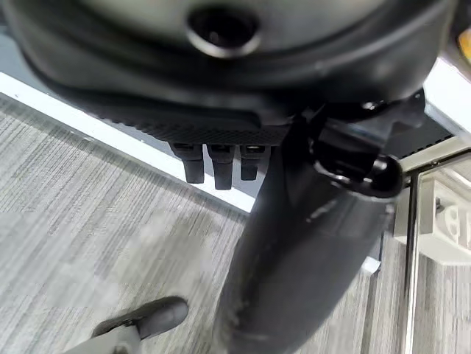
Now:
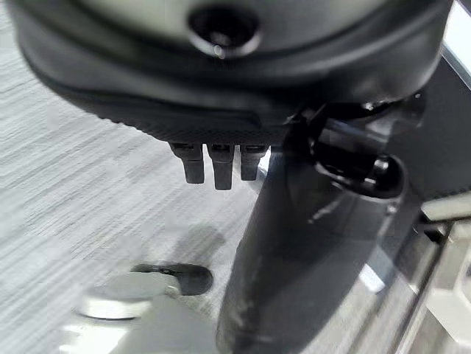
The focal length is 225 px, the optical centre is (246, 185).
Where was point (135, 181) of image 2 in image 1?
[107, 276]
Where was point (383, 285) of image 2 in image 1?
[379, 264]
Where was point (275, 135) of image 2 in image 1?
on the gripper
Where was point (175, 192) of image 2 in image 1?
[156, 264]
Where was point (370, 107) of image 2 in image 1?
on the gripper
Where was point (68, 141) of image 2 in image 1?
[9, 271]
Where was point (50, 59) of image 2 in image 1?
on the gripper
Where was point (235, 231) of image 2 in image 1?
hidden
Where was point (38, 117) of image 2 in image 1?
out of view
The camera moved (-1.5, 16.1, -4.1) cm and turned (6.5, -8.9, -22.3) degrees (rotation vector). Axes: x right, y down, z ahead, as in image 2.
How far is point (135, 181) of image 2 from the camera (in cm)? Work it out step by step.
Same point in image 1: (107, 276)
Lens distortion: small
With the camera's turn undone = (107, 276) rotated by (-6.5, 8.9, 22.3) degrees = (120, 245)
Disparity in y = 245 - 181 = 64 px
Pixels from centre = 245 - 185 = 60 px
Depth = (focal length * move down - pixels from centre * move ahead) / disparity = (225 * 16.1 - 60 * (-4.1)) / 64 = (3622.5 - (-246)) / 64 = 3868.5 / 64 = 60.4 cm
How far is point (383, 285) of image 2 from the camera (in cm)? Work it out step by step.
Same point in image 1: (379, 264)
Lens distortion: small
With the camera's turn undone = (379, 264) rotated by (-6.5, 8.9, 22.3) degrees = (387, 365)
Disparity in y = 365 - 285 = 80 px
Pixels from centre = 365 - 185 = 180 px
Depth = (focal length * move down - pixels from centre * move ahead) / disparity = (225 * 16.1 - 180 * (-4.1)) / 80 = (3622.5 - (-738)) / 80 = 4360.5 / 80 = 54.5 cm
